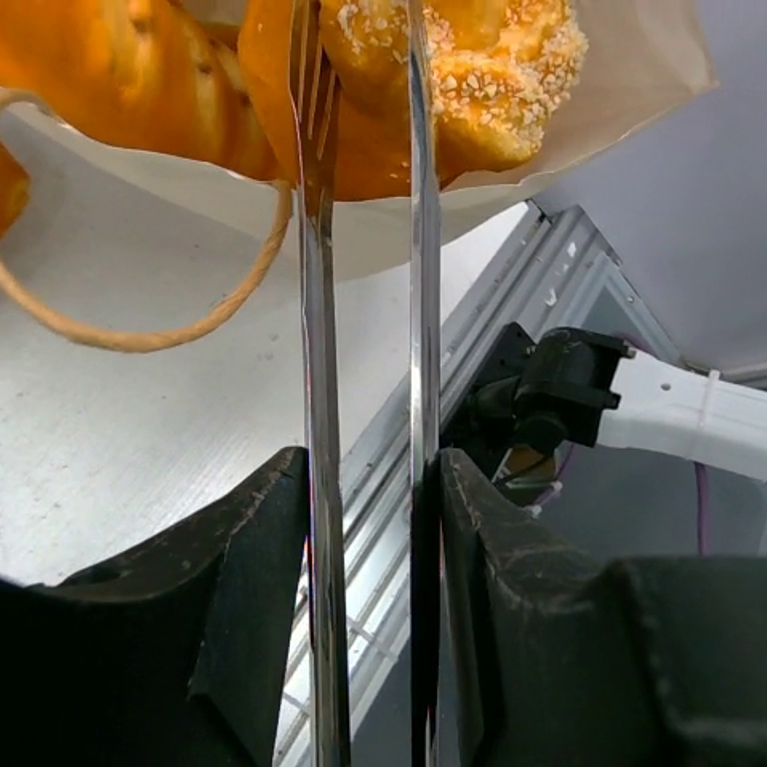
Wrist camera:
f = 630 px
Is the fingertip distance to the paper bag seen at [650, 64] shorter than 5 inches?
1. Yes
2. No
2. No
